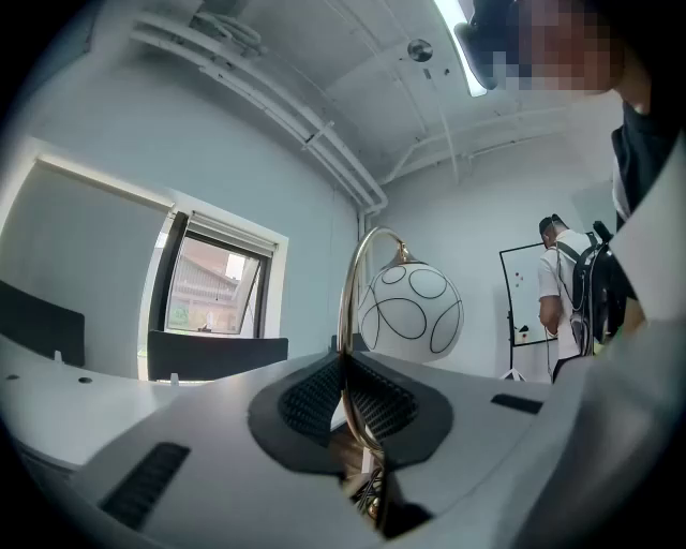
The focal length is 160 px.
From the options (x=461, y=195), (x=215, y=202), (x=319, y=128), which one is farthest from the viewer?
(x=461, y=195)

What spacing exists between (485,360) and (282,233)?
2.39 metres

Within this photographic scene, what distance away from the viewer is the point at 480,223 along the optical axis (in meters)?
1.62

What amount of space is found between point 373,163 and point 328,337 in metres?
2.61

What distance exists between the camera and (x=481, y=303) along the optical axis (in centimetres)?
147.3

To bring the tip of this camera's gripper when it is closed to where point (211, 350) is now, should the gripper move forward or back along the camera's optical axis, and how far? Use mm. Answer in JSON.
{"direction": "forward", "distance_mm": 526}

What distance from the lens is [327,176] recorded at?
183.2cm

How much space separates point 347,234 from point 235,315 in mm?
1543

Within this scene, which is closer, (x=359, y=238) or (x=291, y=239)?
(x=291, y=239)

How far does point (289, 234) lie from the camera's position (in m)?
1.26

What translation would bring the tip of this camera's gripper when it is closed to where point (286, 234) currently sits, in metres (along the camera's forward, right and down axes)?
(1.122, -0.461, -0.378)

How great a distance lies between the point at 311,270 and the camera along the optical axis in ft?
4.56

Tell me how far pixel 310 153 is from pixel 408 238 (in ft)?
5.39

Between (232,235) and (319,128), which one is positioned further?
(319,128)

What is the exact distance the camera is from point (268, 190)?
1139 millimetres

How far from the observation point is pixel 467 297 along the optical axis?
1.57m

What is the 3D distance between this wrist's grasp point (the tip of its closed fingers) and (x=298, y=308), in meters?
1.17

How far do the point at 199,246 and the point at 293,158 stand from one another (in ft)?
3.98

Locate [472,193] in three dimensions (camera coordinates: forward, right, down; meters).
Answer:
(1.726, 1.753, -1.112)

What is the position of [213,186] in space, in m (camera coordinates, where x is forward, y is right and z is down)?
(0.788, -0.824, -0.566)

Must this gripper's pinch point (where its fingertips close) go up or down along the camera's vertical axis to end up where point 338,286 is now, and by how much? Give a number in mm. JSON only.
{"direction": "down", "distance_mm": 71}

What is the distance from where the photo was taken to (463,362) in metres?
1.43

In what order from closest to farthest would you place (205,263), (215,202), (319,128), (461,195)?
(215,202) → (205,263) → (319,128) → (461,195)

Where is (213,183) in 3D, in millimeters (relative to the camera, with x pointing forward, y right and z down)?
(789, -828, -583)

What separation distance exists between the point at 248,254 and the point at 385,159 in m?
2.46

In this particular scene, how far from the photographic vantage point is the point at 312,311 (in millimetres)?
1315

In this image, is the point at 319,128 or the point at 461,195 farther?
the point at 461,195
